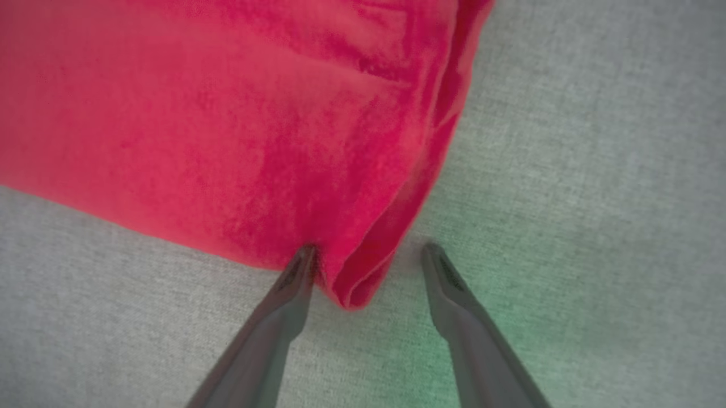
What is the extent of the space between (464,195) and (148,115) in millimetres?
109

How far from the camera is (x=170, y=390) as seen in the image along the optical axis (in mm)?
109

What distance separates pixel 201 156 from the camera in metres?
0.091

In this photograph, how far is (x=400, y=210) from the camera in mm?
90

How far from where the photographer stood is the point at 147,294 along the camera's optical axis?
102 mm

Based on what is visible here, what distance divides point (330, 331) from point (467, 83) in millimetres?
95

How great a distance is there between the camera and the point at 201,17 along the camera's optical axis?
0.286 ft

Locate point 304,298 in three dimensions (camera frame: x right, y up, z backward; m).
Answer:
(-0.017, -0.027, -0.079)

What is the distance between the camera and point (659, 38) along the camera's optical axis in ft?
0.299

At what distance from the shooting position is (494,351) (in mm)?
60

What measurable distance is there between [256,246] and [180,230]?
27 mm

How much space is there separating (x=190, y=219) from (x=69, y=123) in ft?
0.180

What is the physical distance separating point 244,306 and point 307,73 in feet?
0.274

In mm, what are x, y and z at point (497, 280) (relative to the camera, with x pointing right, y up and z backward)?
(47, -28, -97)

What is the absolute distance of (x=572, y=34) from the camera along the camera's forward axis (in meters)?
0.092

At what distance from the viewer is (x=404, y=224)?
90 mm

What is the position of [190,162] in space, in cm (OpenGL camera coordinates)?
(-5.7, 1.3, -9.2)

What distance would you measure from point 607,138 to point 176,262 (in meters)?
0.157
